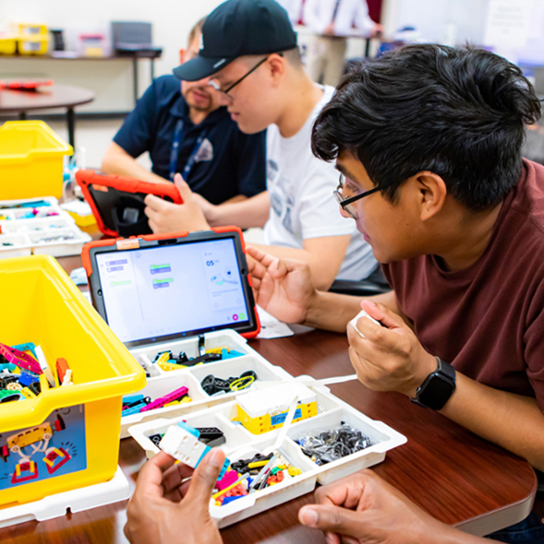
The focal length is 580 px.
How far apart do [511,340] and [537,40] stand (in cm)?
326

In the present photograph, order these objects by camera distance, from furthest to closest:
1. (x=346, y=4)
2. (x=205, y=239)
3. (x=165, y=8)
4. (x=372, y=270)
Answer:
(x=165, y=8), (x=346, y=4), (x=372, y=270), (x=205, y=239)

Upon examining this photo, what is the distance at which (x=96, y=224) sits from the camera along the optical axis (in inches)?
65.2

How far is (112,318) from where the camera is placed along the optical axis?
103 centimetres

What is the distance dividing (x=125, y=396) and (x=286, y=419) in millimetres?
261

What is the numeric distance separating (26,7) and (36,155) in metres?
3.49

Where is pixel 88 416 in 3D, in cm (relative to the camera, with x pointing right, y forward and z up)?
(-21, 66, -17)

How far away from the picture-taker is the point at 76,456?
0.69 m

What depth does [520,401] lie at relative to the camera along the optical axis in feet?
2.95

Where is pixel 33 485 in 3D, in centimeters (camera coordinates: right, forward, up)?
(-28, 67, -25)

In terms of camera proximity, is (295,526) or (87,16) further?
(87,16)

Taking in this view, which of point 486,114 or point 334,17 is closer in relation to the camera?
point 486,114

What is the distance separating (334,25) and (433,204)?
3557 mm

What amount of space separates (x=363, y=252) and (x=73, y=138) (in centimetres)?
236

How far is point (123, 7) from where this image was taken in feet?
14.8

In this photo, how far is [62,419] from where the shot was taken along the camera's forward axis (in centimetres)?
65

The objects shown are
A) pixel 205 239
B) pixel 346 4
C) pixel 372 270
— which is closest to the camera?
pixel 205 239

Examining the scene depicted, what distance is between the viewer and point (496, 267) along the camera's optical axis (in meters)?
0.92

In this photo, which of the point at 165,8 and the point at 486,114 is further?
the point at 165,8

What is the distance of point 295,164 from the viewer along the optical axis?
5.42 feet

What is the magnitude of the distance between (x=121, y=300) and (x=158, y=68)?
419 centimetres

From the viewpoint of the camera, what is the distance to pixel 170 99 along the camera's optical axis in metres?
2.23

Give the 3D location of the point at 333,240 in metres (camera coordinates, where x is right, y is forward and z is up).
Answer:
(0.16, 1.49, 0.08)
